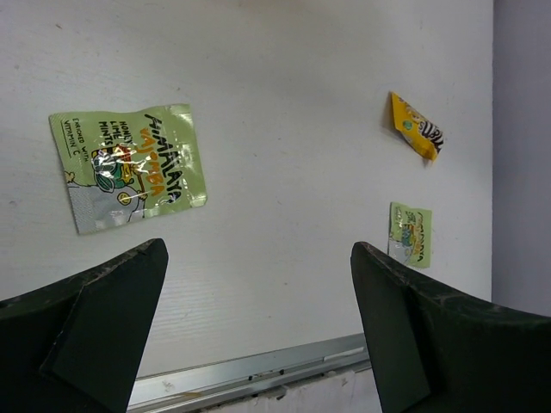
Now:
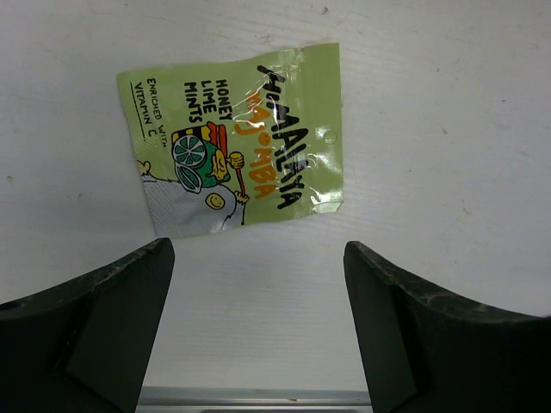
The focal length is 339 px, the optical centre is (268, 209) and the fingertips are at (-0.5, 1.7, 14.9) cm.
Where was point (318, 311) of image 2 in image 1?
[204, 285]
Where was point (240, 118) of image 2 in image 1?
[137, 143]
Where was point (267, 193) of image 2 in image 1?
[159, 191]
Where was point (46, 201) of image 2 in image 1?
out of view
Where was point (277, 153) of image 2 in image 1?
[162, 165]
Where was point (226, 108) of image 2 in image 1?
[128, 136]
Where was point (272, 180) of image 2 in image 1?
[161, 182]
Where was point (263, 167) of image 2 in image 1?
[155, 174]
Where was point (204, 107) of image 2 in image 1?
[114, 136]
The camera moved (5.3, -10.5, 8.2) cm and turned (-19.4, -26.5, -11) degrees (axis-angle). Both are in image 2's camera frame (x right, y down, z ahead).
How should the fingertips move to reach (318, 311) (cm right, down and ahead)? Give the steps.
Same point in image 1: (204, 285)
Lens distortion: small
With the camera's turn undone = (204, 285) rotated by (19.4, 26.5, 11) degrees = (362, 170)
Parallax in y = 170 - 311 = -141 px
Pixels from centre = 170 - 209 = -39 px
Depth = (focal length × move down - pixels from centre × move ahead) / parallax = (339 × (-10.5) - (-39) × 8.2) / (-141) = (-3559.5 - (-319.8)) / (-141) = -3239.7 / (-141) = 23.0 cm
Right of the camera = (x - centre x) × depth / focal length = (318 - 268) × 23.0 / 339 = 3.4 cm
Down from the camera = (y - centre y) × depth / focal length = (311 - 209) × 23.0 / 339 = 6.9 cm
From the fingertips = (right, down, depth) - fingertips = (3.4, 6.9, 23.0) - (-0.5, 1.7, 14.9) = (3.9, 5.2, 8.1) cm
Is that point where the fingertips would close? no
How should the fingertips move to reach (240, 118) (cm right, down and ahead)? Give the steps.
Same point in image 1: (137, 143)
Lens distortion: small
With the camera's turn undone = (137, 143) rotated by (19.4, 26.5, 11) degrees = (322, 6)
Parallax in y = 6 - 118 = -112 px
Pixels from centre = 6 - 209 = -203 px
Depth = (focal length × move down - pixels from centre × move ahead) / parallax = (339 × (-10.5) - (-203) × 8.2) / (-112) = (-3559.5 - (-1664.6)) / (-112) = -1894.9 / (-112) = 16.9 cm
Right of the camera = (x - centre x) × depth / focal length = (240 - 268) × 16.9 / 339 = -1.4 cm
Down from the camera = (y - centre y) × depth / focal length = (118 - 209) × 16.9 / 339 = -4.5 cm
From the fingertips = (right, down, depth) - fingertips = (-1.4, -4.5, 16.9) - (-0.5, 1.7, 14.9) = (-0.9, -6.2, 2.0) cm
Is that point where the fingertips would close? no
